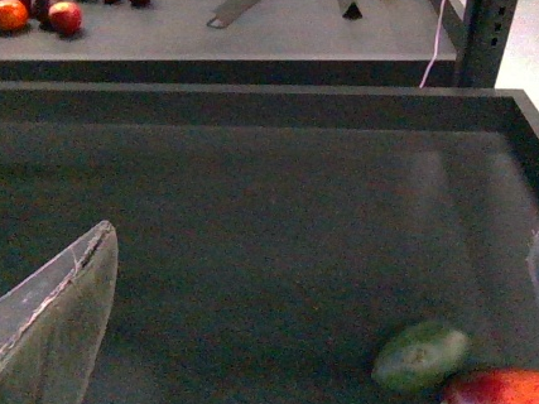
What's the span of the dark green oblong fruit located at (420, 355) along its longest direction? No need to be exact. 0.09 m
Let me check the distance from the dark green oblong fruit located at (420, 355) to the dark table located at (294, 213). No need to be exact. 0.27 m
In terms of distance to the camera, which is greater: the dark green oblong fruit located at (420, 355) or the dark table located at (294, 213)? The dark table
